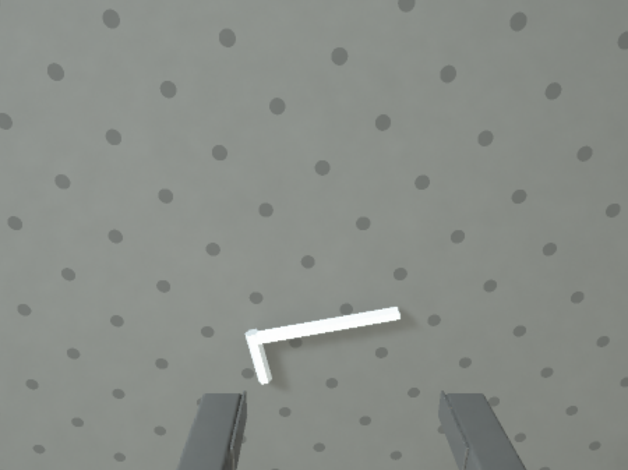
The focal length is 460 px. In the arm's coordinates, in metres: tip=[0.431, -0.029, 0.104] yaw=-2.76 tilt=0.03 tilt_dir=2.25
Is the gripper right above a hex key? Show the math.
Hex key: at (309, 329)
Spot straight below the gripper: (334, 322)
Offset right in the image ~ -0.011 m
Offset up in the image ~ -0.003 m
Image right, in the arm's axes = (cos(yaw), sin(yaw)) = (cos(-2.76), sin(-2.76)) = (-0.928, -0.372)
Image up, in the arm's axes = (-sin(yaw), cos(yaw)) = (0.372, -0.928)
Move = offset right * image right + offset up * image up = -0.011 * (-0.928, -0.372) + (-0.003) * (0.372, -0.928) = (0.009, 0.007) m
New position = tip + move = (0.431, -0.029) + (0.009, 0.007) = (0.440, -0.022) m
Distance to move = sqrt(0.009**2 + 0.007**2) = 0.011 m
Lined up (within 0.02 m)? 0.011 < 0.02, so yes
